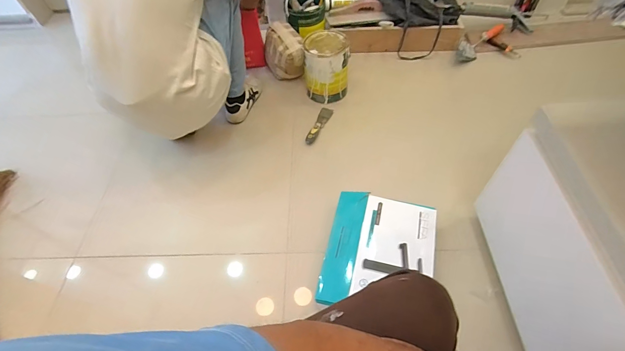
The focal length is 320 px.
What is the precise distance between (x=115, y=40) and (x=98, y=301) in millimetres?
683

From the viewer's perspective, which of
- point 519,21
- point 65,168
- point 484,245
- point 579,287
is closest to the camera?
point 579,287

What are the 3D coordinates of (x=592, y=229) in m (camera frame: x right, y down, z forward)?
(0.427, 0.083, 0.490)

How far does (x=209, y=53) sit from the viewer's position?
2.613 feet

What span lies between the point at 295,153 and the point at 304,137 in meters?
0.080

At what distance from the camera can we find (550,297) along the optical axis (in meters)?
0.606

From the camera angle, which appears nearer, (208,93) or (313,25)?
(208,93)

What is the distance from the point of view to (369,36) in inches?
51.44

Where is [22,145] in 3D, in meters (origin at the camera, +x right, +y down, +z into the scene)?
(-1.225, -0.129, 1.354)

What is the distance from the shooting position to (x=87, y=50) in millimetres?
736

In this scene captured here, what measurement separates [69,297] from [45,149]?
1.806 feet

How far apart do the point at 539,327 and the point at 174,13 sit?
1.005 meters

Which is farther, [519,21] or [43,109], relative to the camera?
[43,109]

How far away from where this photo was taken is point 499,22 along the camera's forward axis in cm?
132.5

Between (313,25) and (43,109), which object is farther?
(43,109)

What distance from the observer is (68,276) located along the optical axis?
871 millimetres

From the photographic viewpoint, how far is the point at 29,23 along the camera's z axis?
5.393 ft

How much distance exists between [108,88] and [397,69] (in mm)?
1085

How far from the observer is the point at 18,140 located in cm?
134.8

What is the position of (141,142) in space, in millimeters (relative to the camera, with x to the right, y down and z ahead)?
(-596, -115, 1115)

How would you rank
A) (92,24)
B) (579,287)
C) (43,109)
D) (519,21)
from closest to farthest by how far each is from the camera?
(579,287) < (92,24) < (519,21) < (43,109)

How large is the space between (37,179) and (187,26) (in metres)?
0.796

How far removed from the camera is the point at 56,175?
1.083m
